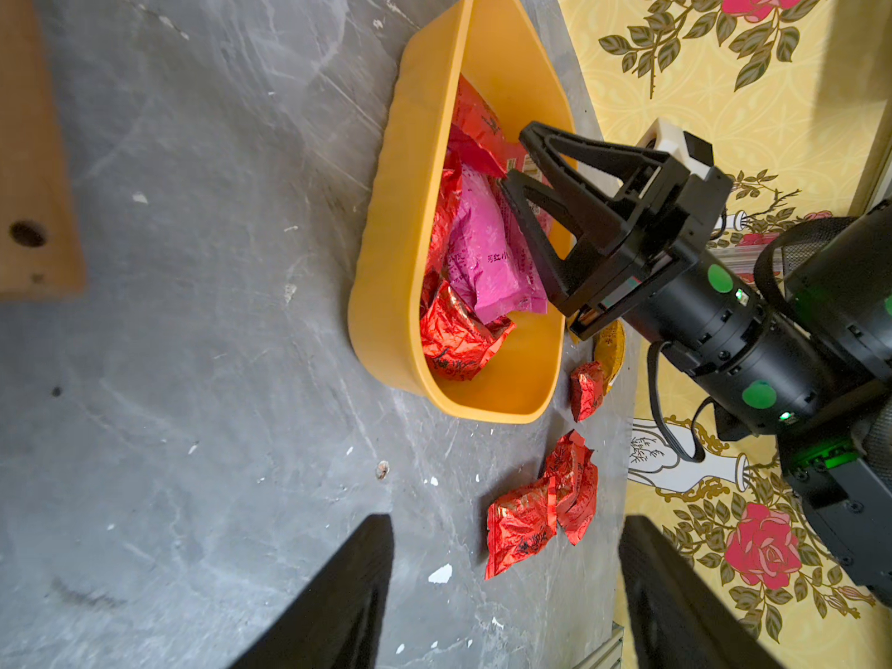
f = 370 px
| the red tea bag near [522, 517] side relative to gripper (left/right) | Right |
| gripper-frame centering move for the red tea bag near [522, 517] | 1.9 cm to the right; 19.9 cm down |
